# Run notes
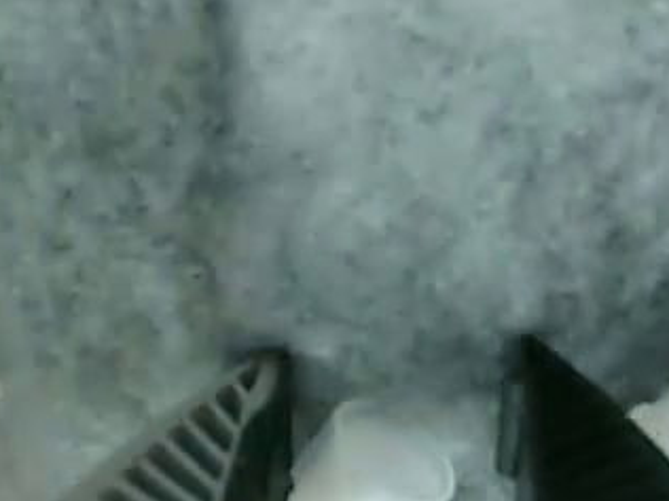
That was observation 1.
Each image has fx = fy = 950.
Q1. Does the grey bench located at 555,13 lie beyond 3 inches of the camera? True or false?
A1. True

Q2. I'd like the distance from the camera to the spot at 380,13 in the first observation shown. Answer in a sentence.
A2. The camera is 4.1 inches from the spot at 380,13 in the first observation shown.

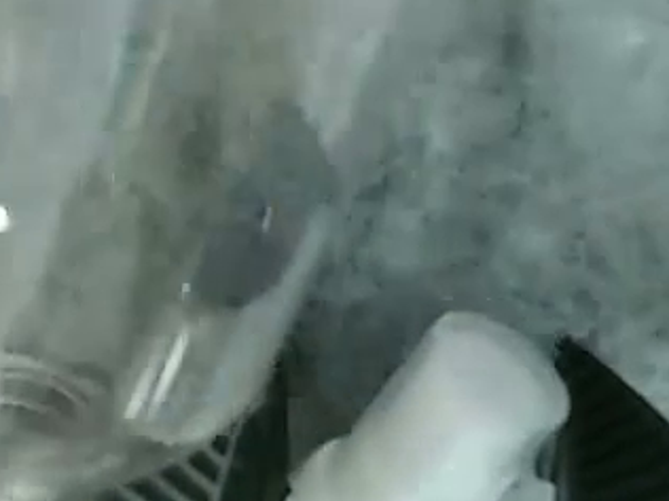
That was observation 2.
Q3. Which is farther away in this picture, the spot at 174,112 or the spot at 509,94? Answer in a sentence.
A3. The spot at 174,112 is further away.

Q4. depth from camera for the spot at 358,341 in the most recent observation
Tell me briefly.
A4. 4.7 inches from the camera.

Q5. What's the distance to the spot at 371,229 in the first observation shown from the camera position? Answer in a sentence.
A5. The camera is 4.6 inches from the spot at 371,229 in the first observation shown.

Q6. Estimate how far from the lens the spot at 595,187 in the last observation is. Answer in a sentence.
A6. The depth is 4.4 inches.

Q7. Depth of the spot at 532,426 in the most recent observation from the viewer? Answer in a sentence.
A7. It's about 5.4 inches away.

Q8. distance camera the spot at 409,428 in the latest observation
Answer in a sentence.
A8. The spot at 409,428 in the latest observation sits about 5.5 inches away.

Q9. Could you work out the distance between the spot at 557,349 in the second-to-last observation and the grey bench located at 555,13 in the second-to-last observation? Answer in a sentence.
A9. They're about 1.8 inches apart.

